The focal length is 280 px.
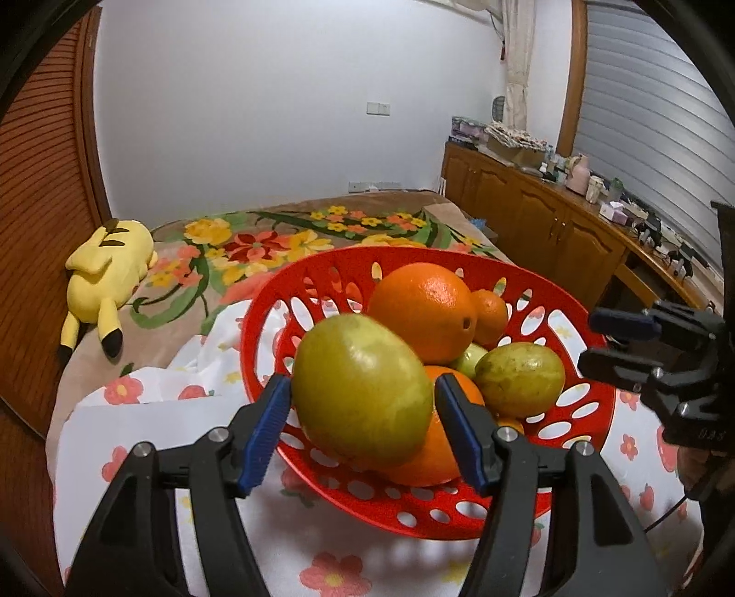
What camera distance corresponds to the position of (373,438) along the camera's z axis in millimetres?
89

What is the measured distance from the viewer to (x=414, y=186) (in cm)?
210.0

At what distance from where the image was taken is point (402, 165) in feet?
6.40

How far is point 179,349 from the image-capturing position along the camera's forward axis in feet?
1.80

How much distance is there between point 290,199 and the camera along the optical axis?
1859 millimetres

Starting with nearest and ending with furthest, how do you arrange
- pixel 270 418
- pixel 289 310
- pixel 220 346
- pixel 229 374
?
pixel 270 418, pixel 289 310, pixel 229 374, pixel 220 346

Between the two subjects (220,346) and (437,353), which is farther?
(220,346)

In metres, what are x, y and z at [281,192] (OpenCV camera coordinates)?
(-0.584, -0.783, 1.798)

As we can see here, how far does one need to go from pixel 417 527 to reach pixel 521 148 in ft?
5.86

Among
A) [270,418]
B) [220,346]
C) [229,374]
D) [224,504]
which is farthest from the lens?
[220,346]

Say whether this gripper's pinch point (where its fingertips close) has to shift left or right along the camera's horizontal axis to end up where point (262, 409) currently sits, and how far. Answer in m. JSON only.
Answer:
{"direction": "left", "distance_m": 0.035}

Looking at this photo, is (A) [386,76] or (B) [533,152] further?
(A) [386,76]

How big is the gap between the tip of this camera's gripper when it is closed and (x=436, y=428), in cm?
4.9

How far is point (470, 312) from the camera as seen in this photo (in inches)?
6.86

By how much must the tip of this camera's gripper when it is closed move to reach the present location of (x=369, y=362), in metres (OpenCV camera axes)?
(0.002, -0.015, -0.035)

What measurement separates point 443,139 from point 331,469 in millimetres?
2311

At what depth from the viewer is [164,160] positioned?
1.31 m

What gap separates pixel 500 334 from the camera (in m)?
0.22

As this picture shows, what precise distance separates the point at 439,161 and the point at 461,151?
28.1 cm

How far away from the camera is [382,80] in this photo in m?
1.45

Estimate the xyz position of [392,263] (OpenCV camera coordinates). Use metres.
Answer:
(0.024, -0.036, 0.250)

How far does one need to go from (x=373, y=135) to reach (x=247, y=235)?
1.29 meters

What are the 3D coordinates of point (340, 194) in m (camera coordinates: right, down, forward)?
(-0.182, -0.808, 1.968)

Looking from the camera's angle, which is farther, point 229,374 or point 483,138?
point 483,138

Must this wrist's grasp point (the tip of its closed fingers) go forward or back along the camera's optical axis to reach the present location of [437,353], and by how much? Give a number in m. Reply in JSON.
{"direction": "forward", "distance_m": 0.046}

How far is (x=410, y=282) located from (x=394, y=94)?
6.516 feet

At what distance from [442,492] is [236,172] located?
6.465 feet
